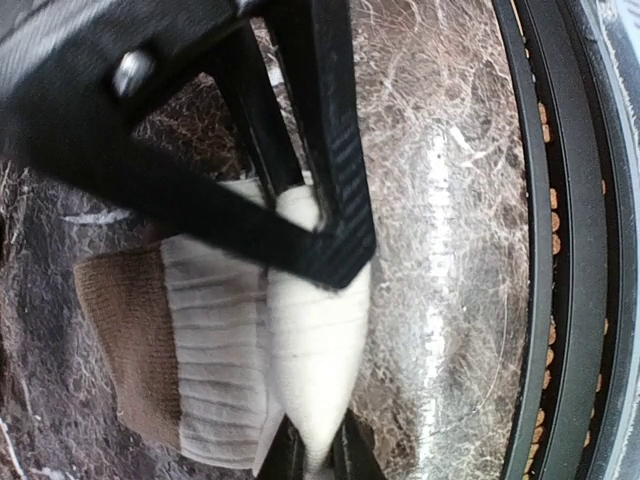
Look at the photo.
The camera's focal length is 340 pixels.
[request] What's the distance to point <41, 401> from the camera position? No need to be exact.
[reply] The depth is 11 centimeters.
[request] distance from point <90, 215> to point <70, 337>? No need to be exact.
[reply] The distance is about 5 centimeters.
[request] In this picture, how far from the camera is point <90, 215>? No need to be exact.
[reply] Around 12 centimeters.
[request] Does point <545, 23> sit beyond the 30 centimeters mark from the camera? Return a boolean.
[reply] False
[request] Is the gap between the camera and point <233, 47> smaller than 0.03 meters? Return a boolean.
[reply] False
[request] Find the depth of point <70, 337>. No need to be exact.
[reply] Estimated at 11 centimeters.
